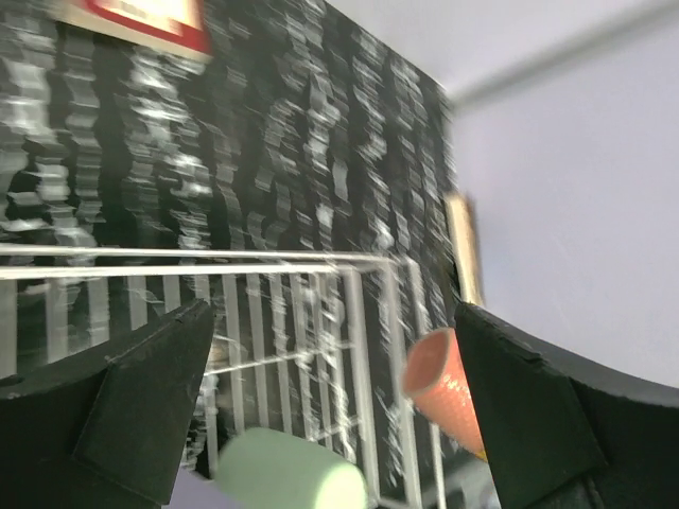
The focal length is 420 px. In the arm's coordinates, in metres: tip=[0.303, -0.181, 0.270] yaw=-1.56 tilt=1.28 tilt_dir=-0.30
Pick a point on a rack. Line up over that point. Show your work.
Rack: pixel (350, 318)
Spot straight below the gripper: (98, 344)
Gap right in the picture ≈ 0.294 m
Gap up in the picture ≈ 0.051 m
Picture right, in the arm's axes = (cos(yaw), sin(yaw)) = (cos(-1.56), sin(-1.56)) = (0.011, -1.000)
Picture up, in the arm's axes = (-sin(yaw), cos(yaw)) = (1.000, 0.011)
Move = gap right × picture right + gap up × picture up = 0.294 × (0.011, -1.000) + 0.051 × (1.000, 0.011) = (0.054, -0.293) m
Target = tip + move = (0.303, -0.181) + (0.054, -0.293) = (0.357, -0.474) m
Length of the move = √(0.054² + (-0.293)²) = 0.298 m
Lined up already (within 0.02 m)? 0.298 ≥ 0.02, so no
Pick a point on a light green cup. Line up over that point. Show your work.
Light green cup: pixel (292, 472)
Spot straight below the gripper: (98, 344)
Gap right in the picture ≈ 0.100 m
Gap up in the picture ≈ -0.087 m
Picture right, in the arm's axes = (cos(yaw), sin(yaw)) = (cos(-1.56), sin(-1.56)) = (0.011, -1.000)
Picture up, in the arm's axes = (-sin(yaw), cos(yaw)) = (1.000, 0.011)
Move = gap right × picture right + gap up × picture up = 0.100 × (0.011, -1.000) + (-0.087) × (1.000, 0.011) = (-0.086, -0.101) m
Target = tip + move = (0.303, -0.181) + (-0.086, -0.101) = (0.217, -0.282) m
Length of the move = √((-0.086)² + (-0.101)²) = 0.133 m
Lined up already (within 0.02 m)? 0.133 ≥ 0.02, so no
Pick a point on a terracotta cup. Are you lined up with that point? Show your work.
Terracotta cup: pixel (446, 387)
Spot straight below the gripper: (98, 344)
Gap right in the picture ≈ 0.135 m
Gap up in the picture ≈ -0.028 m
Picture right, in the arm's axes = (cos(yaw), sin(yaw)) = (cos(-1.56), sin(-1.56)) = (0.011, -1.000)
Picture up, in the arm's axes = (-sin(yaw), cos(yaw)) = (1.000, 0.011)
Move = gap right × picture right + gap up × picture up = 0.135 × (0.011, -1.000) + (-0.028) × (1.000, 0.011) = (-0.027, -0.135) m
Target = tip + move = (0.303, -0.181) + (-0.027, -0.135) = (0.276, -0.316) m
Length of the move = √((-0.027)² + (-0.135)²) = 0.138 m
Lined up (within 0.02 m)? 0.138 ≥ 0.02, so no
